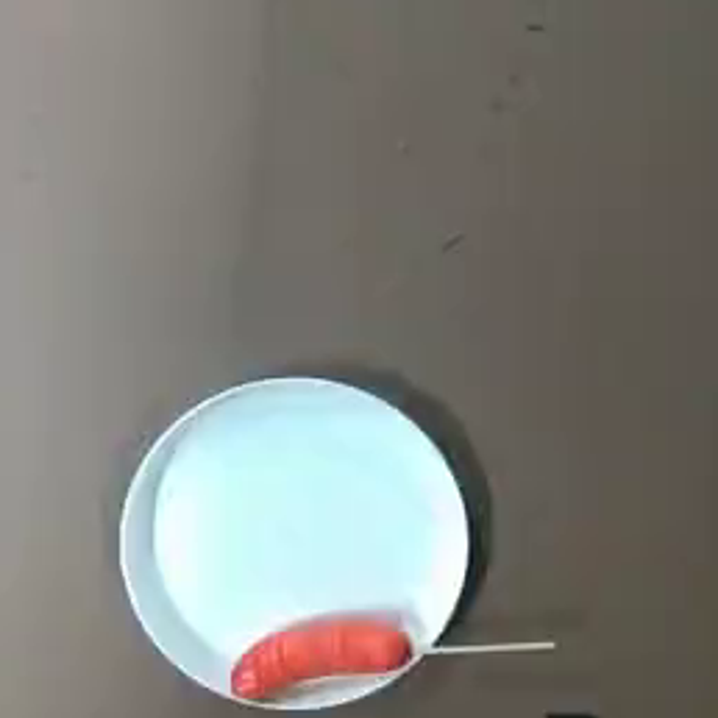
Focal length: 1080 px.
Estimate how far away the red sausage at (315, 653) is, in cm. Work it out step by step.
True size: about 9.5 cm
Opposite edges: (231, 671), (405, 635)
Size in pixels = sqrt((405 - 231)^2 + (671 - 635)^2) = 178 px
Distance = focal length * true size / size in pixels = 1080 * 9.5 / 178 = 57.6 cm
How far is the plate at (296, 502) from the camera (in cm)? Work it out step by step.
True size: about 18.3 cm
Opposite edges: (121, 544), (466, 544)
Size in pixels = 466 - 121 = 345 px
Distance = focal length * true size / size in pixels = 1080 * 18.3 / 345 = 57.3 cm
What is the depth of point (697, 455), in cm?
57.9
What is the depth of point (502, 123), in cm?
55.4
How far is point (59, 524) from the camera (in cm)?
58.7
